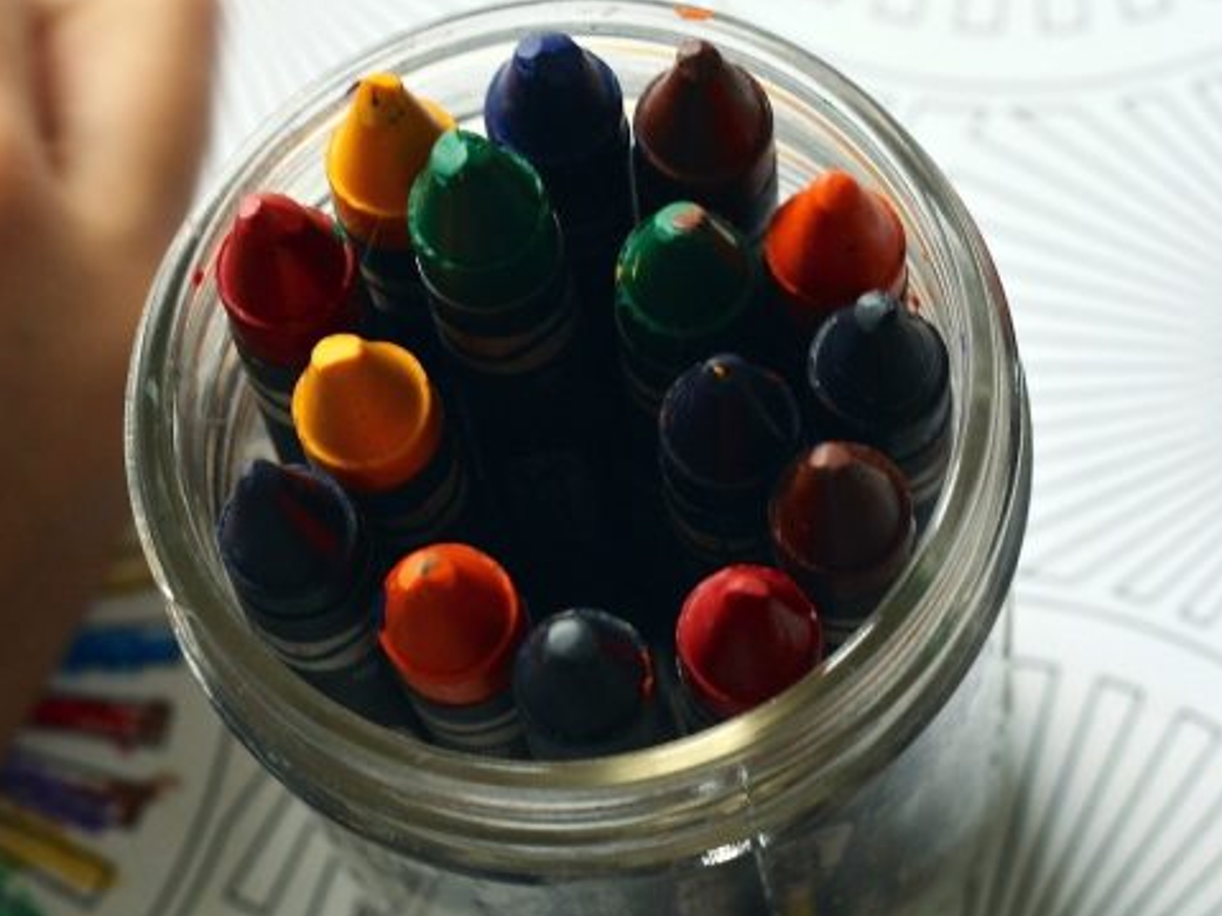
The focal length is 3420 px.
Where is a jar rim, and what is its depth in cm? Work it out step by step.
Position in the image: (677, 769)
Opposite edges: (202, 685), (1021, 371)
Size in pixels = √((1021 − 202)² + (685 − 371)²) = 877 px
Physical size ≈ 7.3 cm
Depth = focal length × physical size / size in pixels = 3420 × 7.3 / 877 = 28.5 cm
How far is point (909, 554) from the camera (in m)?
0.280
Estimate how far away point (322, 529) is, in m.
0.282
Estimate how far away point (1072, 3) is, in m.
0.387
